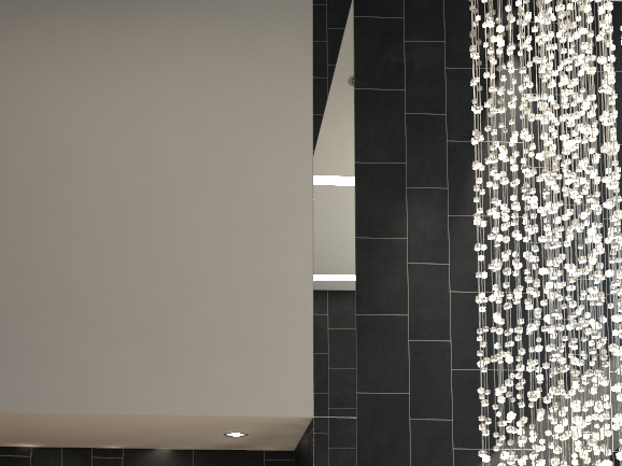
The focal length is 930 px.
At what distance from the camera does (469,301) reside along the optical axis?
676cm

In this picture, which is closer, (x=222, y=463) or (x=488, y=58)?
(x=488, y=58)

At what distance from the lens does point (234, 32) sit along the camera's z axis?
736 centimetres

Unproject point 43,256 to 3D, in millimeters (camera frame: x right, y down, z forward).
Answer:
(-1855, 141, 6541)

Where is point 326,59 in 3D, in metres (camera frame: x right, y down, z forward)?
(0.09, -1.19, 7.36)

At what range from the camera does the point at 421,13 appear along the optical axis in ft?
24.9

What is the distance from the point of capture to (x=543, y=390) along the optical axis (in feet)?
21.6

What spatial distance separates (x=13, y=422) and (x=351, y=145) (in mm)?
3117

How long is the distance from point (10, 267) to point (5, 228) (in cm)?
28

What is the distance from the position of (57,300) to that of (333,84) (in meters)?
2.53

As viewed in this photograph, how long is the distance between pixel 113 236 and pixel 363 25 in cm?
240

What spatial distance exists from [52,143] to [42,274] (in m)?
0.97

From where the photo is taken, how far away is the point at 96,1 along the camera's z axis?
7333 mm

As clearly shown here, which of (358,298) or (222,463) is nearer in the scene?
(358,298)

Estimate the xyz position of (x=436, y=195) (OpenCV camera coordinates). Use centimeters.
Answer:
(88, -24, 704)

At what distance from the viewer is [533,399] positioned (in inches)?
196

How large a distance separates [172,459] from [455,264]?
267cm

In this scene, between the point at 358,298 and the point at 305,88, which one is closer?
the point at 358,298

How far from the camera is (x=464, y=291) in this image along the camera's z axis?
6.79m

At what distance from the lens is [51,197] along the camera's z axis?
672 cm

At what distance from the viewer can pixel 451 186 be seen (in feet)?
23.2
